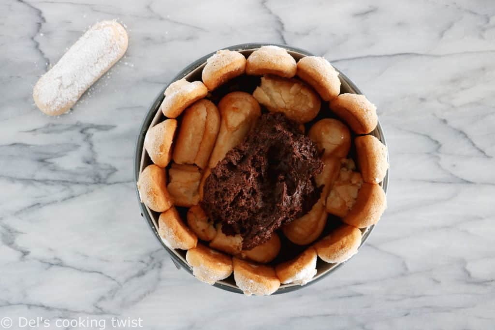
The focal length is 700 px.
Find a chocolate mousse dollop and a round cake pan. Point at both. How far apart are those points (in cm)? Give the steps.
Chocolate mousse dollop: pixel (263, 181), depth ≈ 55.7 cm
Round cake pan: pixel (158, 116), depth ≈ 55.3 cm
Offset across the image ≈ 9.7 cm
Depth offset = 55.7 - 55.3 = 0.4 cm
Straight-line distance = √(offset across the image² + depth offset²) = √(9.7² + 0.4²) = 9.7 cm
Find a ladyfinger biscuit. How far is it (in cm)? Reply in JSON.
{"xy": [80, 67], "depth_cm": 62.8}
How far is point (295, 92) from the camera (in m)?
0.55
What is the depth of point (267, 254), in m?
0.57
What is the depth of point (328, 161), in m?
0.56
